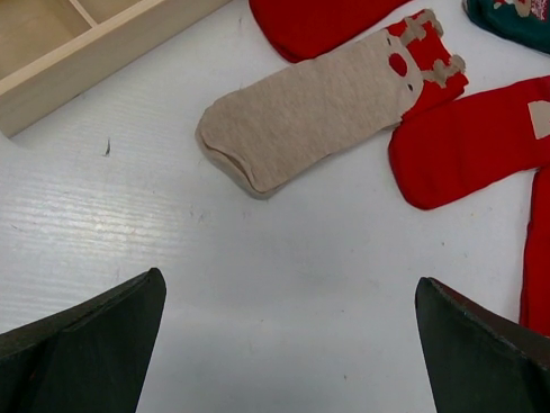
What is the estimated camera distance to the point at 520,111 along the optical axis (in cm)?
39.7

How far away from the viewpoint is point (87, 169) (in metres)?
0.31

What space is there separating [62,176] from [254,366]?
0.19 metres

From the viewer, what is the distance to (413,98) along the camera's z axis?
37.7cm

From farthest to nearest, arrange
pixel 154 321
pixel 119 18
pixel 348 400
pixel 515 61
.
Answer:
pixel 515 61 → pixel 348 400 → pixel 119 18 → pixel 154 321

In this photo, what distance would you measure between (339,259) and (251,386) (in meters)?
0.12

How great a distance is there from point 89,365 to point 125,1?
1.002ft

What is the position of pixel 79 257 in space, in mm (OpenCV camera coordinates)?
(-130, 34, 301)

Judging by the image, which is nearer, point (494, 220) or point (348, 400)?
point (348, 400)

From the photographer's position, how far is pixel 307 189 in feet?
1.15

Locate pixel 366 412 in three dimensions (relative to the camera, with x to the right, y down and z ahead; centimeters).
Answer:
(7.1, 16.1, 33.1)

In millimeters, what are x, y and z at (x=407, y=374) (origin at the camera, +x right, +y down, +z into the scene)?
(109, 137, 346)

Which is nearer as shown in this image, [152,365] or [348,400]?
[152,365]

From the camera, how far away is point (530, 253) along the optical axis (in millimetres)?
394

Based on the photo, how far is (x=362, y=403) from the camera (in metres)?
0.33

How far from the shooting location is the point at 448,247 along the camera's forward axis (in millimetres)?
376

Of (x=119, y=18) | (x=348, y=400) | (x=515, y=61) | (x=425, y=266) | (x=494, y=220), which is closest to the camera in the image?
(x=119, y=18)

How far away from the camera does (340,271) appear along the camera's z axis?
34.6cm

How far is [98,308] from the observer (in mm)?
109

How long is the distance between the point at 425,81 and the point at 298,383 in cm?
27.5

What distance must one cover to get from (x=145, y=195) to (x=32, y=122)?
86mm

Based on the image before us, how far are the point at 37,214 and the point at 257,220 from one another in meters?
0.15

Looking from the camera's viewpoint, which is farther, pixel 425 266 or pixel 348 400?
pixel 425 266
